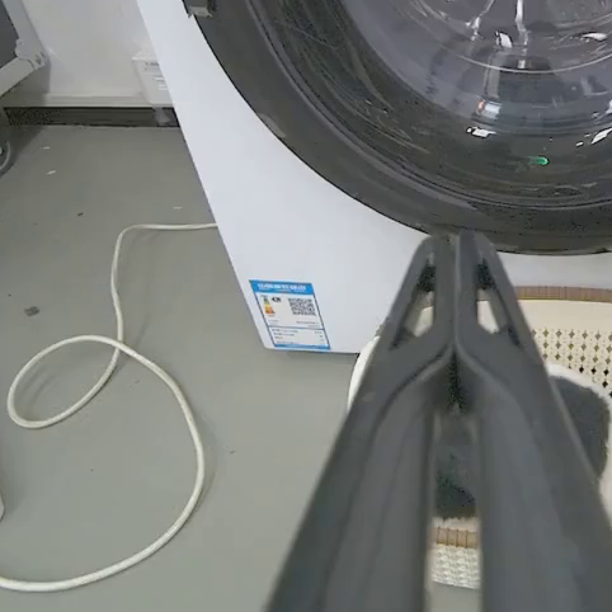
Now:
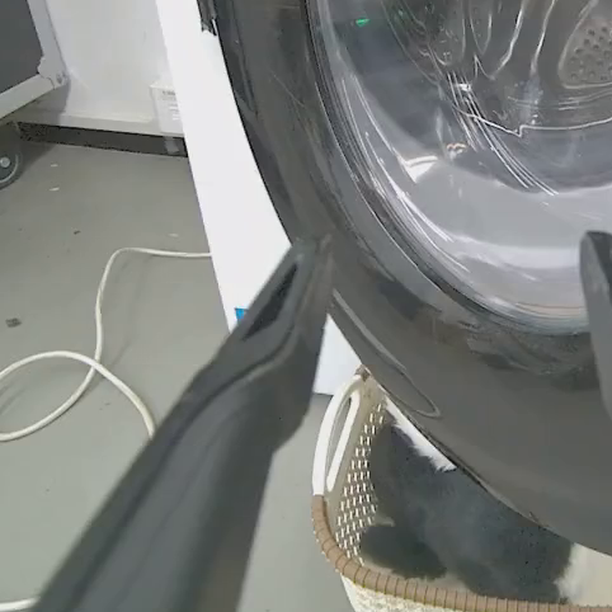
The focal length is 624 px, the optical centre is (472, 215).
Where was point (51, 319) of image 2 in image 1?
[69, 304]
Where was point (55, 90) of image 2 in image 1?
[36, 72]
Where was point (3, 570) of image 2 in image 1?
[62, 549]
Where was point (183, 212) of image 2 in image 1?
[183, 183]
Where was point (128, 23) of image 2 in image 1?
out of view
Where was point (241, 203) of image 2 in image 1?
[243, 179]
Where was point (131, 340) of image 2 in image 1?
[150, 318]
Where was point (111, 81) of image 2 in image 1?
[91, 57]
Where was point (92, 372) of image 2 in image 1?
[117, 353]
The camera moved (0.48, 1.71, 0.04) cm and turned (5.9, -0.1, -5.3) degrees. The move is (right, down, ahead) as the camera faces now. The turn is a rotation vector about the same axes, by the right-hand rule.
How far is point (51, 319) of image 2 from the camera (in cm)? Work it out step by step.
In image 1: (69, 304)
Lens distortion: too large to triangulate
Depth ≈ 82.2 cm
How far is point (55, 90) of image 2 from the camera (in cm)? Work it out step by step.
In image 1: (36, 72)
Lens distortion: too large to triangulate
Depth ≈ 118.8 cm
